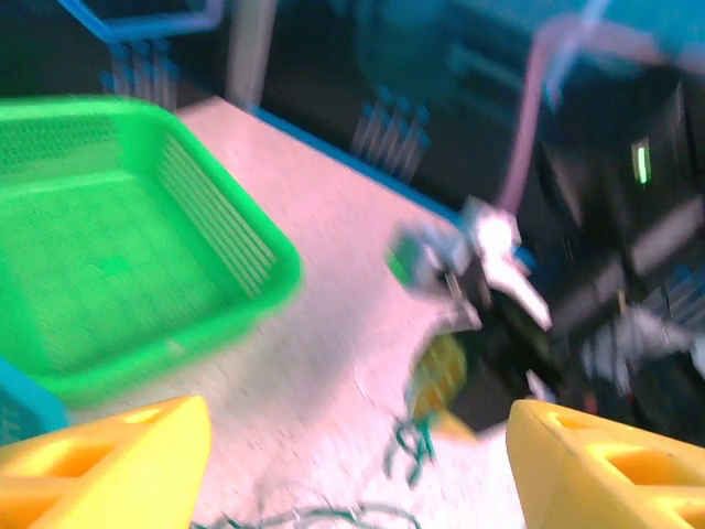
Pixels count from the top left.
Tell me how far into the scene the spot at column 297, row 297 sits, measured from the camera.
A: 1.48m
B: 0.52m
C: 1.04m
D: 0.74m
B: 0.52m
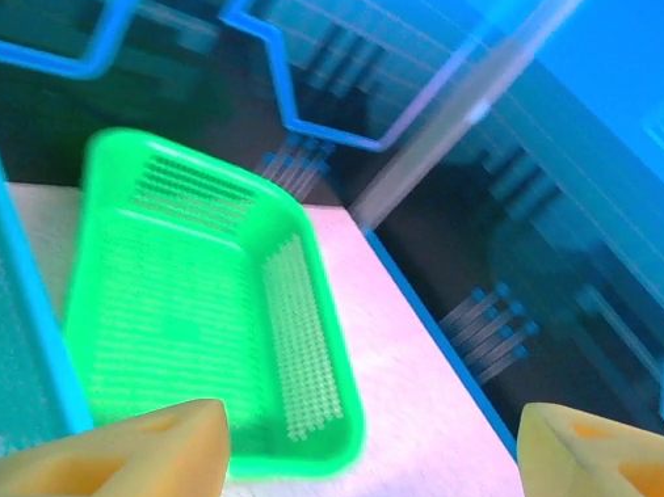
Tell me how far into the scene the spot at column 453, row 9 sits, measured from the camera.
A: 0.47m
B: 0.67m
B: 0.67m
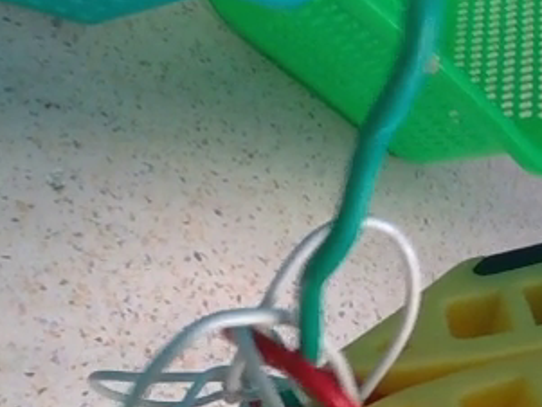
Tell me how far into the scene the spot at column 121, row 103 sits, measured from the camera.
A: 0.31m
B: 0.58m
A: 0.31m
